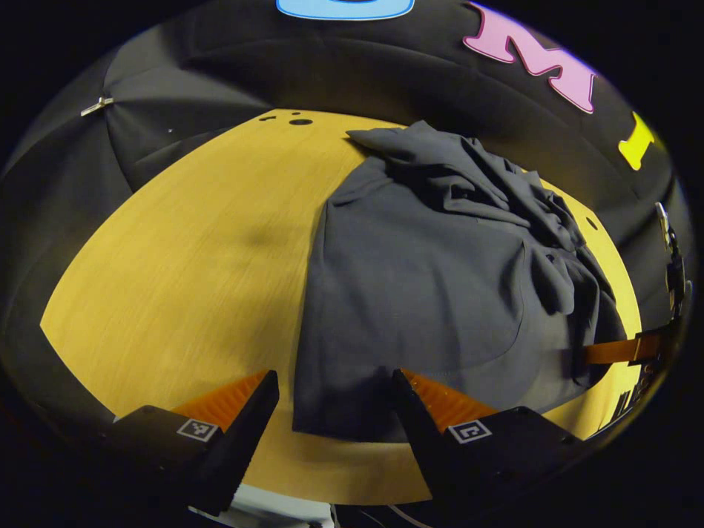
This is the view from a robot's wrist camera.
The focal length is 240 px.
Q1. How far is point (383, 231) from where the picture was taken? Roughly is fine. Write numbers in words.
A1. Two hundred forty-one millimetres

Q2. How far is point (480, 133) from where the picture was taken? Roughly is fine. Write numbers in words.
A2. Four hundred forty-six millimetres

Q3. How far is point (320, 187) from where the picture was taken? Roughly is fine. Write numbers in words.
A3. Two hundred eighty-one millimetres

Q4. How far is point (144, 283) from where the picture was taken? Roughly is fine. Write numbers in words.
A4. One hundred sixty-four millimetres

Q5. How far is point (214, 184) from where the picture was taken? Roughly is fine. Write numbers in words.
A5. Two hundred seventy millimetres

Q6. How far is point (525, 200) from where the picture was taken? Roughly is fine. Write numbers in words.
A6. Two hundred sixty-six millimetres

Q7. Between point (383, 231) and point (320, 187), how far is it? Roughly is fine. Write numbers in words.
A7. One hundred eight millimetres

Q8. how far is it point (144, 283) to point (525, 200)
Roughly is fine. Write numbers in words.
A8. Four hundred eighty-two millimetres

